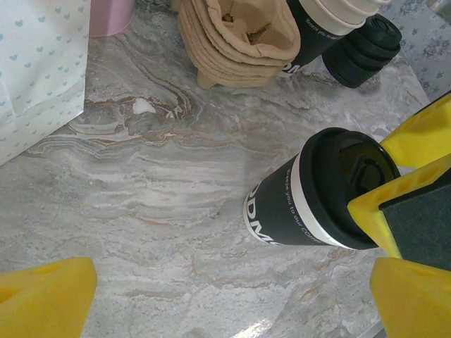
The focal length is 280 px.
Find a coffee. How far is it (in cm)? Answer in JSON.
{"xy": [310, 193], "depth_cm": 17.4}
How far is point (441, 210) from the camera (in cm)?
11.0
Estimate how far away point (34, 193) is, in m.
0.205
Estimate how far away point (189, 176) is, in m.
0.267
